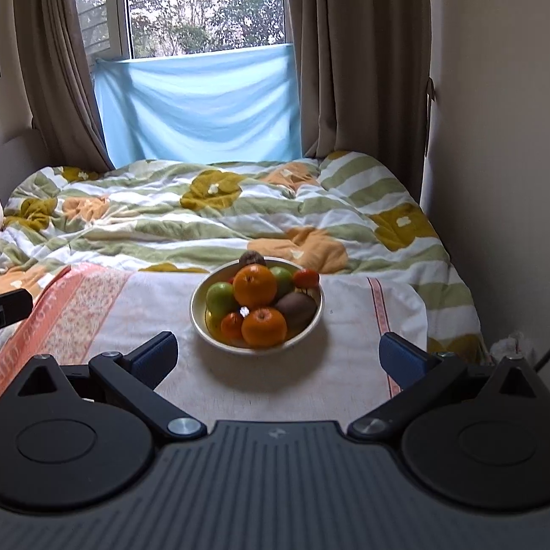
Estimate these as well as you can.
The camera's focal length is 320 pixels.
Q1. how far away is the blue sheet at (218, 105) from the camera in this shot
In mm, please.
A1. Estimated at 1492 millimetres.

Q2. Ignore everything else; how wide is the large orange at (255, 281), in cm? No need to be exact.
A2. Maybe 6 centimetres.

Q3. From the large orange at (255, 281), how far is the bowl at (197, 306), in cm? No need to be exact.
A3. Roughly 11 centimetres.

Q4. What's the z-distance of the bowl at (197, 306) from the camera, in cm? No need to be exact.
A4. It's roughly 46 centimetres from the lens.

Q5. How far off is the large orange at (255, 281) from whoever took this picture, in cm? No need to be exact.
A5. It's 42 centimetres away.

